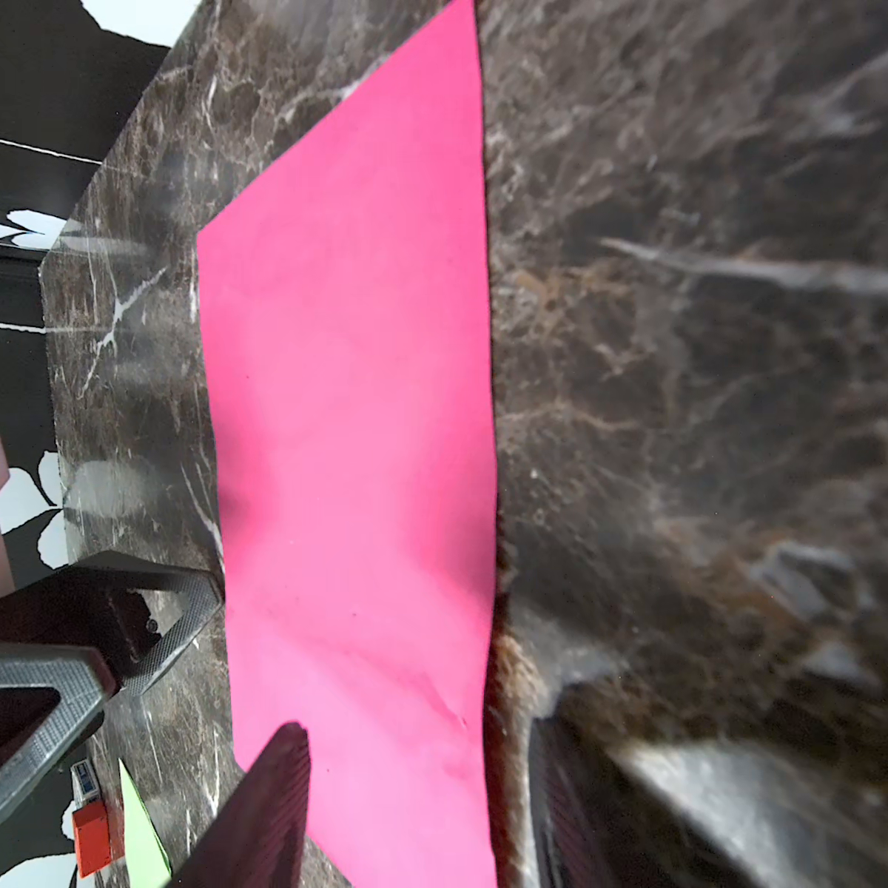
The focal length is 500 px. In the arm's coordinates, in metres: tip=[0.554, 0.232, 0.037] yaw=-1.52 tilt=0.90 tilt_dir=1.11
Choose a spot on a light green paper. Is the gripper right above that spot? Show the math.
Light green paper: at (146, 861)
Where the gripper would land: (479, 702)
Gap right in the picture: about -0.341 m
Gap up in the picture: about -0.265 m
Picture right, in the arm's axes = (cos(yaw), sin(yaw)) = (cos(-1.52), sin(-1.52)) = (0.051, -0.999)
Picture up, in the arm's axes = (-sin(yaw), cos(yaw)) = (0.999, 0.051)
Move = gap right * picture right + gap up * picture up = -0.341 * (0.051, -0.999) + (-0.265) * (0.999, 0.051) = (-0.282, 0.327) m
New position = tip + move = (0.554, 0.232) + (-0.282, 0.327) = (0.272, 0.559) m
Length of the move = sqrt((-0.282)^2 + 0.327^2) = 0.432 m
Lined up (within 0.02 m)? 0.432 >= 0.02, so no
